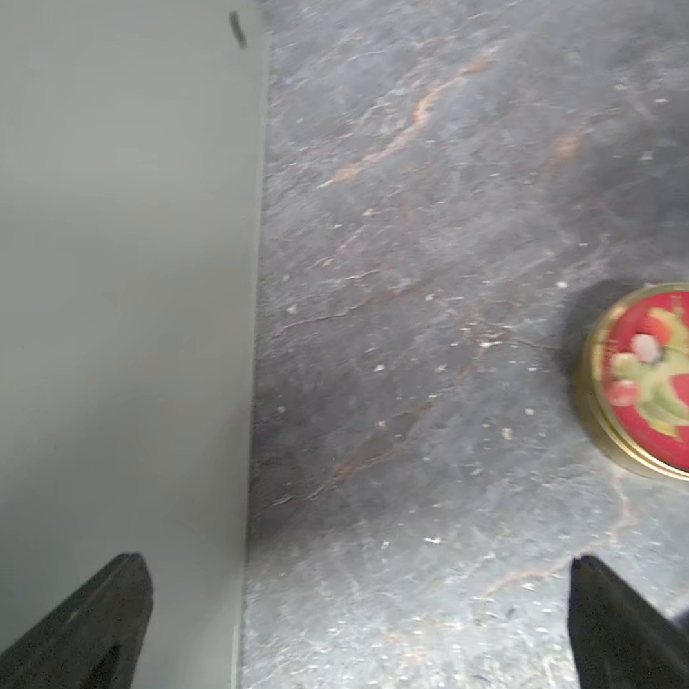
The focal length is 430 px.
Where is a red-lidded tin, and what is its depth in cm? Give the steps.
Pixel: (685, 385)
Opposite edges: (687, 284), (687, 479)
Size in pixels = 479 − 284 = 195 px
Real size ≈ 9.9 cm
Distance = focal length × real size / size in pixels = 430 × 9.9 / 195 = 21.8 cm
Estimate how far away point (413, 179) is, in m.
0.331
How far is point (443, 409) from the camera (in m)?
0.278
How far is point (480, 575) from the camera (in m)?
0.248
